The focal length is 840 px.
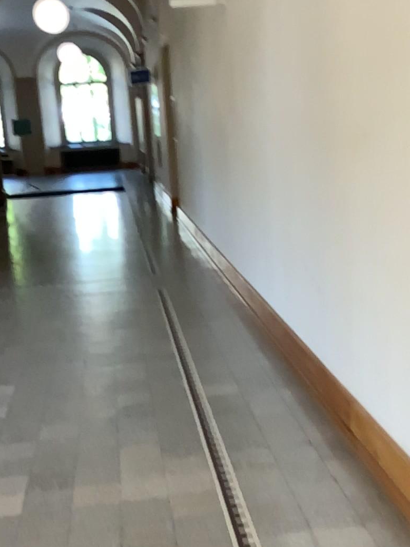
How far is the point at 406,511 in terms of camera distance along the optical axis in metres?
3.02

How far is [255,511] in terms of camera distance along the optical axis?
3179 mm

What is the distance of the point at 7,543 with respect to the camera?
3.06m

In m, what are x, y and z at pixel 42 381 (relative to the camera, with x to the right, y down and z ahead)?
(-0.96, 0.64, 4.93)

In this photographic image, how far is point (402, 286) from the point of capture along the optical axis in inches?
120

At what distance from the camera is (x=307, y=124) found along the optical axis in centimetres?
418

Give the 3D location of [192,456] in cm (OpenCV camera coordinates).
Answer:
(-6, 82, 373)

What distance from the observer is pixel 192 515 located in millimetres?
3182

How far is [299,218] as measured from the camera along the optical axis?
14.9ft

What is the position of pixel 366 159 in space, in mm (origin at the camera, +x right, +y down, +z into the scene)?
(639, -448, 3331)

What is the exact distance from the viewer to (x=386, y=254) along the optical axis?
319 cm

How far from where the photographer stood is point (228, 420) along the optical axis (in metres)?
4.11
